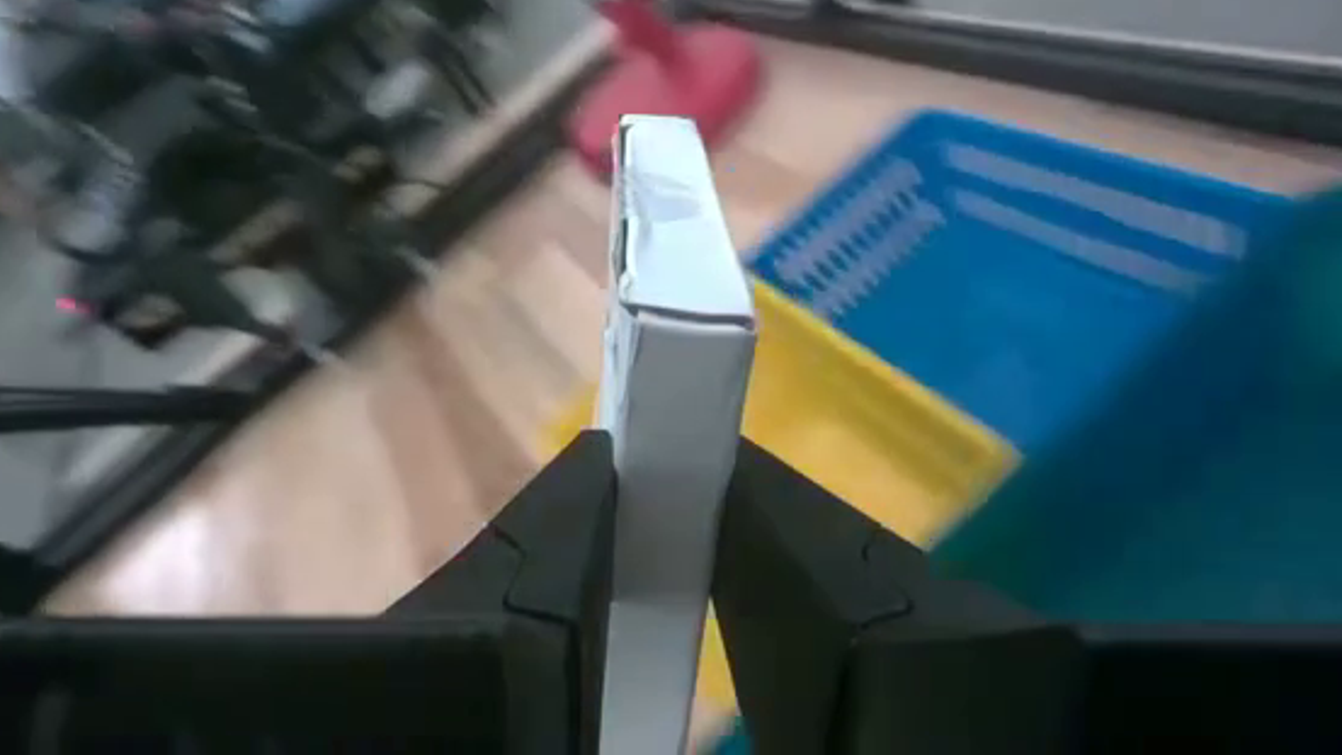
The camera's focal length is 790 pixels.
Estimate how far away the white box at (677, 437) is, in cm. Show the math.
Actual span ≈ 1.4 cm
Edges: (613, 433), (736, 441)
Span in the image = √((736 − 613)² + (441 − 433)²) = 123 px
Depth = focal length × actual span / span in the image = 790 × 1.4 / 123 = 9.0 cm
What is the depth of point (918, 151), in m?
0.352
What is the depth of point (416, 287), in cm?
63.4
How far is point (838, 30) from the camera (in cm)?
52.0
